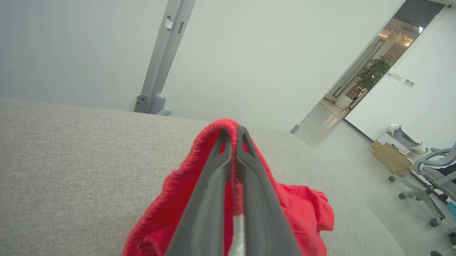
Query: Is the box at pixel (393, 158) narrow enough to be grasped by fingers that can open only to 0.56 m?
Result: Yes
Query: Which way, left or right, should the garment at pixel (306, 207) be dragged across the image to reach the box at pixel (393, 158)?
Result: right
Query: Against the garment at pixel (306, 207), is the box at pixel (393, 158) farther from or nearer to the camera? Reply farther or closer.
Result: farther
